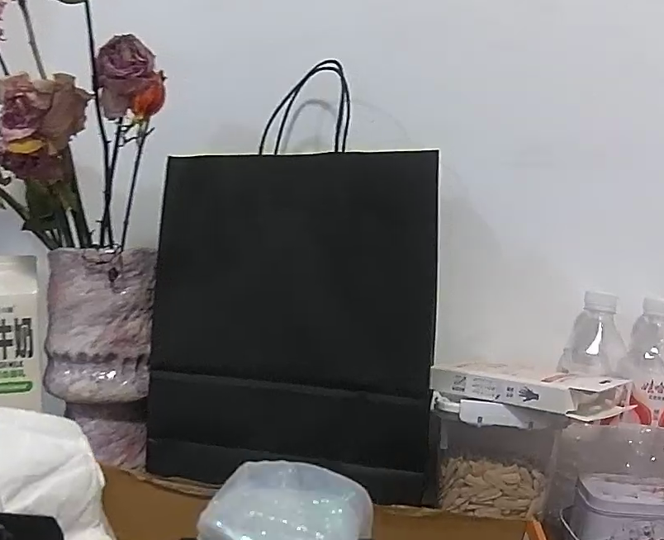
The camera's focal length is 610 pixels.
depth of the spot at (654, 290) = 553 mm.
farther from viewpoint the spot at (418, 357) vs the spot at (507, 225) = The spot at (507, 225).
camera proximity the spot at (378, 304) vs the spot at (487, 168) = The spot at (378, 304).
